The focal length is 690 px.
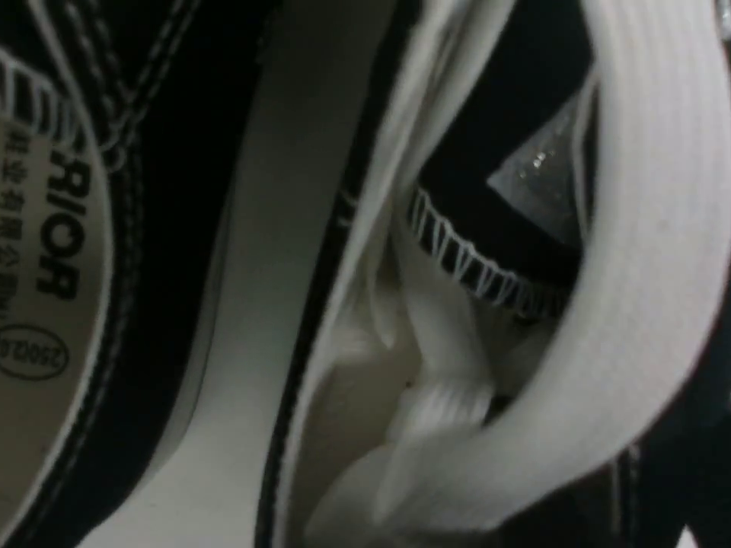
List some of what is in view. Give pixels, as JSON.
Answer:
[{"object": "white lace", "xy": [656, 229]}]

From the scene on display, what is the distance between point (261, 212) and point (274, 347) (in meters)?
0.030

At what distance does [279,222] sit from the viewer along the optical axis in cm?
15.3

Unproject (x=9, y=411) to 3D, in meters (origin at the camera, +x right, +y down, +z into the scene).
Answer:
(-0.082, 0.032, 0.154)

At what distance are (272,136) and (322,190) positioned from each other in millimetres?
16

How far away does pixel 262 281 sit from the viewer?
0.155 metres

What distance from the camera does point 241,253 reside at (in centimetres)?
15.3

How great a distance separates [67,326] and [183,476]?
1.72 inches

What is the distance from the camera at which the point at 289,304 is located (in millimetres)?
156

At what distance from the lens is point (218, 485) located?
15.8 centimetres

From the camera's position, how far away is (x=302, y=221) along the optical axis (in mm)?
153

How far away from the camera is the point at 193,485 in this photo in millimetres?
158

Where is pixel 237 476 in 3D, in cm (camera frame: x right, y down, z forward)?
(-3.0, 4.7, 15.8)

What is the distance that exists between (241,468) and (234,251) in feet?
0.164

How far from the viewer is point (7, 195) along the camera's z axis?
0.146 meters
